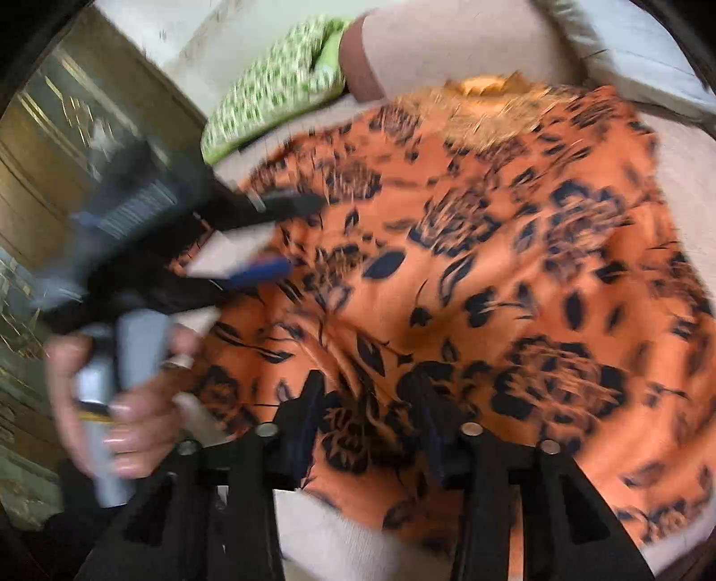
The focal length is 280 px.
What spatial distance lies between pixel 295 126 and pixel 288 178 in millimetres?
330

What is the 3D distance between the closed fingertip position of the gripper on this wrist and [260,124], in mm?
755

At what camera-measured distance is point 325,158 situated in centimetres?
34.2

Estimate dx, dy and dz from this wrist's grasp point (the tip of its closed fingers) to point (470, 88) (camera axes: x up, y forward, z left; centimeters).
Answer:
(35.2, 15.4, -15.8)

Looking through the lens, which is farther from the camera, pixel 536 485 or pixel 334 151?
pixel 334 151

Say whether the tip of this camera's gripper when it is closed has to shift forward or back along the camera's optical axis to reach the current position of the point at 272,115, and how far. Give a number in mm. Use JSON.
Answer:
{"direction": "forward", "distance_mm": 433}

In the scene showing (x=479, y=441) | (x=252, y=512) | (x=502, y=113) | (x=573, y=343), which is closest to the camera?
(x=252, y=512)

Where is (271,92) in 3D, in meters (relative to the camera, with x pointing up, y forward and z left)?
(0.542, 0.515, 0.228)

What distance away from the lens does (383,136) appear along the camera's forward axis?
0.315 meters

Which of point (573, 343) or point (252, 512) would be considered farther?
point (573, 343)

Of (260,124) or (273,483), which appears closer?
(273,483)

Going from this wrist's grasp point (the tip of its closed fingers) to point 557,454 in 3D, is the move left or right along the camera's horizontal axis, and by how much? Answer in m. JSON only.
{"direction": "right", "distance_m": 0.055}

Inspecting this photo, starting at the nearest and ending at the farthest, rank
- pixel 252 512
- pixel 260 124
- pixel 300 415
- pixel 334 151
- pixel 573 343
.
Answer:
pixel 252 512 < pixel 300 415 < pixel 573 343 < pixel 334 151 < pixel 260 124

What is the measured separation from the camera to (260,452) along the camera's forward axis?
6.5 cm

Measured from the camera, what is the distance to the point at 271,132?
61.4 cm

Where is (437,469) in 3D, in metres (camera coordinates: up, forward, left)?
(-0.045, 0.063, -0.021)

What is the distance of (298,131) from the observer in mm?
535

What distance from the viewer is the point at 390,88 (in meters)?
0.474

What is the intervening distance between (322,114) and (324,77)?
0.330 ft

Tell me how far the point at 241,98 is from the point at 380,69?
407 millimetres

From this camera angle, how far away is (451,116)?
0.900 feet

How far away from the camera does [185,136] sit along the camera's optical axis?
0.907 m

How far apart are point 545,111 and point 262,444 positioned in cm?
38.8

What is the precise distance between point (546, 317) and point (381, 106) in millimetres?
405

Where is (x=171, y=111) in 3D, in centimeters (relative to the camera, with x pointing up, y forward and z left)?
(89.4, 79.6, 88.0)

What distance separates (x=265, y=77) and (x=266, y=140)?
0.626 feet

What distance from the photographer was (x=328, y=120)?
0.505m
